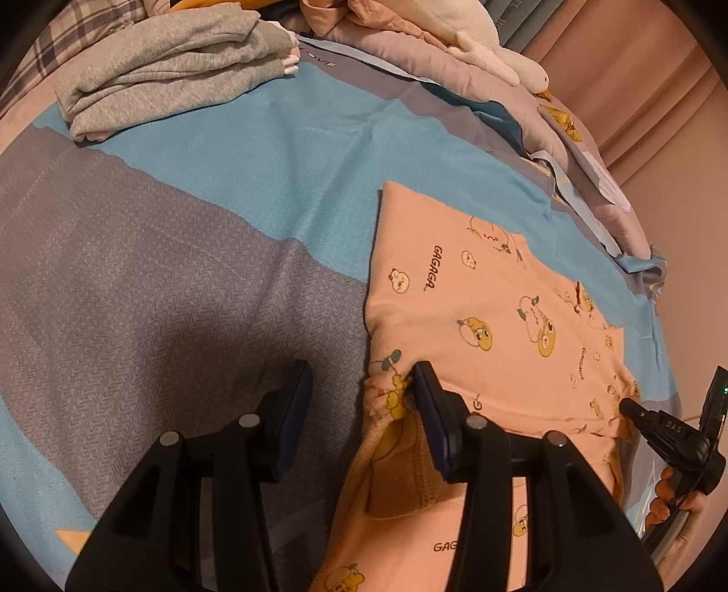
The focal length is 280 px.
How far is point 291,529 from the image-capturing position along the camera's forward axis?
0.081 m

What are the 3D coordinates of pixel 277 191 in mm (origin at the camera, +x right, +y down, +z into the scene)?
(-51, -62, 150)

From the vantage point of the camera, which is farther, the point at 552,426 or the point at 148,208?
the point at 552,426

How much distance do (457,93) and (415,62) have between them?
86 millimetres

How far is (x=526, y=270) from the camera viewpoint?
209 mm

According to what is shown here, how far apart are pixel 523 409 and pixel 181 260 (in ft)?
0.683

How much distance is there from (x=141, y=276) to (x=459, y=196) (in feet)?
0.760

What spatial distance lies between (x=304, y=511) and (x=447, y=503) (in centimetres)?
6.8

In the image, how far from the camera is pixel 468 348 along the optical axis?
142 mm

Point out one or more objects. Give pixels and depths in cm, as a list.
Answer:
- small pink garment (491, 319): 16.4 cm

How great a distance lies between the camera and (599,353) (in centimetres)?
21.2

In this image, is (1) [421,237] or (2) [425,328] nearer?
(2) [425,328]

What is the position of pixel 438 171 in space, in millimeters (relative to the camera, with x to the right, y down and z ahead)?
(64, -110, 219)

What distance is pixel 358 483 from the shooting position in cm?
10.7

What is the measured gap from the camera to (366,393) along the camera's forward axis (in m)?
0.118

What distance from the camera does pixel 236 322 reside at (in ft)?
0.368

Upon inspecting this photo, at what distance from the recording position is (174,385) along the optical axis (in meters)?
0.089

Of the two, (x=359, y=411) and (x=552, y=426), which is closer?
(x=359, y=411)
